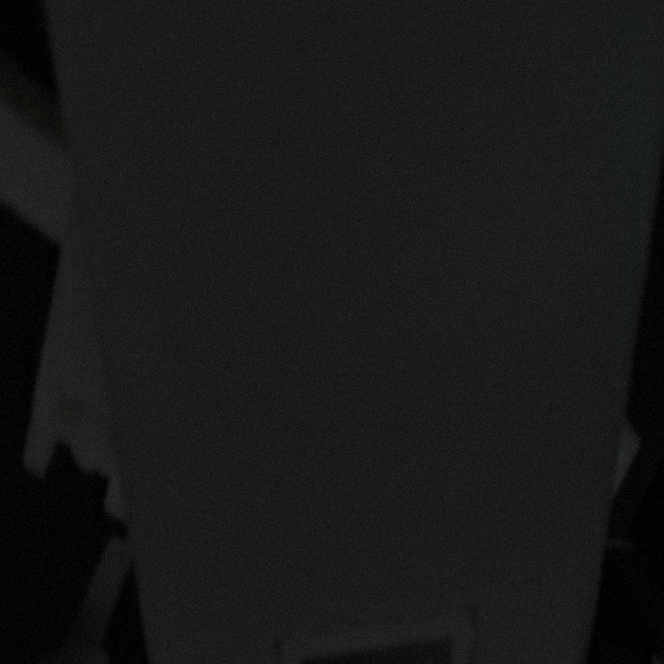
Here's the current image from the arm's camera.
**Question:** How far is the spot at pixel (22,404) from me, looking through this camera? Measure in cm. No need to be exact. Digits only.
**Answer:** 23

